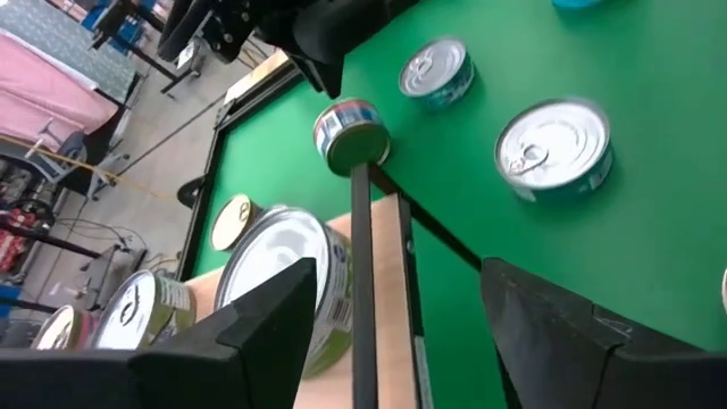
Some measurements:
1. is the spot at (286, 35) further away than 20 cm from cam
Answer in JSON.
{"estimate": true}
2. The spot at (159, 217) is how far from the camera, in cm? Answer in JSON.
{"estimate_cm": 306.2}
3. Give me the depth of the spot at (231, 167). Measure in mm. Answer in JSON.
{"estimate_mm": 683}
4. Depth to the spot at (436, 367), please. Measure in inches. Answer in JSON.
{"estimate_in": 11.7}
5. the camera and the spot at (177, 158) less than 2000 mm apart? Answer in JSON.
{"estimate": false}
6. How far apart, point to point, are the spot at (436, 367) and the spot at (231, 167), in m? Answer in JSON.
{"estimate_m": 0.535}
